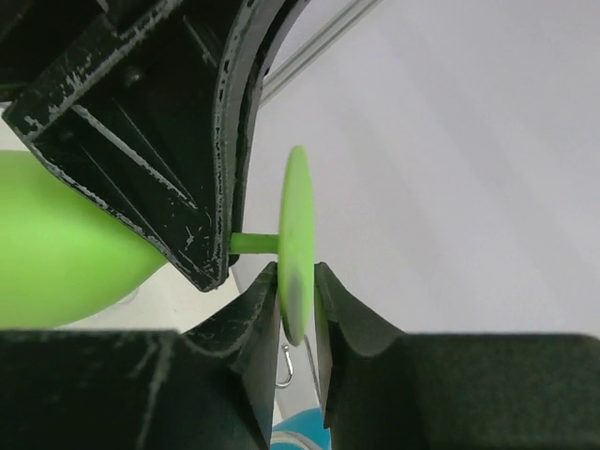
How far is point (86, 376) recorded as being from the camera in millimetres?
32

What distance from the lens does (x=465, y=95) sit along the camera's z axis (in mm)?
614

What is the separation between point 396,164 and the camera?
0.665 meters

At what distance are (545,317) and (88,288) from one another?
58.6 centimetres

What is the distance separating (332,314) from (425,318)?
0.568 meters

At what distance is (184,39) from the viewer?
0.095 meters

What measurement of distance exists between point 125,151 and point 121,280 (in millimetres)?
58

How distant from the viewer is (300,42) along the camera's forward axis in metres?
0.765

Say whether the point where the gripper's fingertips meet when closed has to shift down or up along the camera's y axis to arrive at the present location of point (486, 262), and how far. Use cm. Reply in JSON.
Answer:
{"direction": "down", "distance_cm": 3.7}

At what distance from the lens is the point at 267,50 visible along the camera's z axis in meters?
0.117

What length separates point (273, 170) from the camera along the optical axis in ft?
2.673

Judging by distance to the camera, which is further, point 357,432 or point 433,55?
point 433,55

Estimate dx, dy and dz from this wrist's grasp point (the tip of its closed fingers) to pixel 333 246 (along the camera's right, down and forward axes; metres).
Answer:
(0.064, 0.019, 0.563)

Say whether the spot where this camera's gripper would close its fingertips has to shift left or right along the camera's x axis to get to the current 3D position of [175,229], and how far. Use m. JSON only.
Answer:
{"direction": "left", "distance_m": 0.043}

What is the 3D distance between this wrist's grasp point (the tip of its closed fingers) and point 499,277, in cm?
51.3

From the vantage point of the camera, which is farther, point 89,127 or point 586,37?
point 586,37

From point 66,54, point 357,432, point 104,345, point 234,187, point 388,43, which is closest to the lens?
point 104,345

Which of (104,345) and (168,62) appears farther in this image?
(168,62)

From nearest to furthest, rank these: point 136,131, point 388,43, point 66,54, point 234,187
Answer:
point 66,54, point 136,131, point 234,187, point 388,43

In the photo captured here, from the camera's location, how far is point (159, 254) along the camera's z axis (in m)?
0.148

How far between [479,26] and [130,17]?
69.6cm

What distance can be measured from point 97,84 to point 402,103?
65.3cm

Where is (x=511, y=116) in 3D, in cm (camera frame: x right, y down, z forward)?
(33.3, -17.6, 57.3)

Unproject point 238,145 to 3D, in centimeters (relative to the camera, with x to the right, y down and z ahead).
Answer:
(-2.2, -2.9, 12.9)

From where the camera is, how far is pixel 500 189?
1.870ft

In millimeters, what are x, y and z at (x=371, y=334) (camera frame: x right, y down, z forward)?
(15, 23, 77)

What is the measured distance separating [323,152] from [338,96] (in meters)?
0.120
